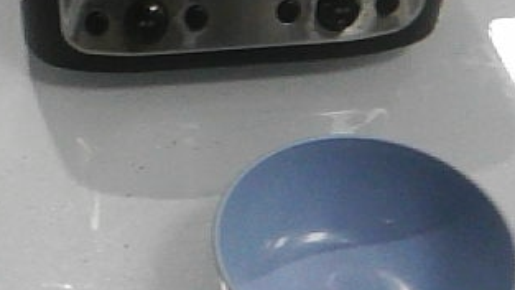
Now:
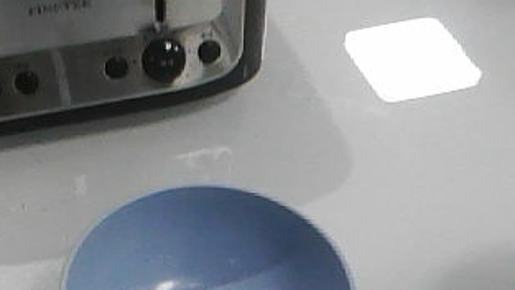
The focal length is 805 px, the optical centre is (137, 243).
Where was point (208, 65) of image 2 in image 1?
[383, 17]
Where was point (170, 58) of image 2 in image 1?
[345, 6]
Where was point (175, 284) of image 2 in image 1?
[326, 236]
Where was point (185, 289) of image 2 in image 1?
[336, 242]
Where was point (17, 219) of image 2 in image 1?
[168, 154]
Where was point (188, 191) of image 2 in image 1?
[354, 144]
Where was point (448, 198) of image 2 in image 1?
out of view
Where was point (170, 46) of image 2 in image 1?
out of view
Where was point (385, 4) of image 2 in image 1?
out of view
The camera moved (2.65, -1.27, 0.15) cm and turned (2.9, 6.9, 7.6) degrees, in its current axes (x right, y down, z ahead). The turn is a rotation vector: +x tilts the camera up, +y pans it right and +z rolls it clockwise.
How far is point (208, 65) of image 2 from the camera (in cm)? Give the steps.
In image 1: (383, 17)
Lens distortion: small
With the camera's turn undone = (383, 17) rotated by (-2.9, -6.9, -7.6) degrees = (250, 43)
Shift in x = 250 - 208 = 42 px
Pixels from centre = 250 - 137 = 113 px
Depth = (focal length × move right - pixels from centre × move ahead) / shift = (805 × 2.65 - 113 × 0.15) / 42 = (2133.25 - 16.95) / 42 = 2116.3 / 42 = 50.4 cm
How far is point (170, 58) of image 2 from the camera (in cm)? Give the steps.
In image 1: (345, 6)
Lens distortion: small
With the camera's turn undone = (345, 6) rotated by (-2.9, -6.9, -7.6) degrees = (213, 36)
Shift in x = 213 - 170 = 43 px
Pixels from centre = 213 - 137 = 76 px
Depth = (focal length × move right - pixels from centre × move ahead) / shift = (805 × 2.65 - 76 × 0.15) / 43 = (2133.25 - 11.4) / 43 = 2121.85 / 43 = 49.3 cm
